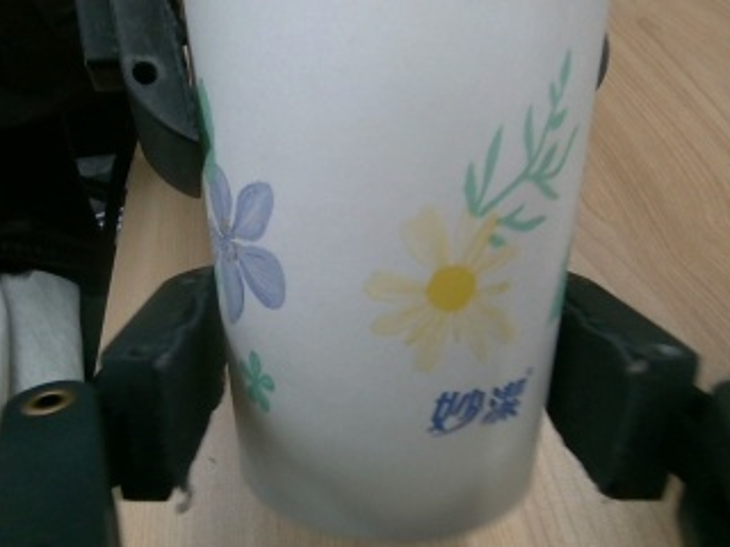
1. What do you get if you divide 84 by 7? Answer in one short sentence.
84 divided by 7 is 12.
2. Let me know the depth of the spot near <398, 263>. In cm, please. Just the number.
6.2
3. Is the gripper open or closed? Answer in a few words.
Partly open, around a cup
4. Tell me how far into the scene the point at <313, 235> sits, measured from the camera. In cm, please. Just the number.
6.2
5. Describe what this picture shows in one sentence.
A white paper cup printed with flowers and blue Chinese characters sits between the dark jaws of a gripper, above a light wood-grain surface.
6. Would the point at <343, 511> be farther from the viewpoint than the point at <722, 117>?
no
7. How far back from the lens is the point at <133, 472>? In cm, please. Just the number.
6.8
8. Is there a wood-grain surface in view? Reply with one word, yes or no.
Yes
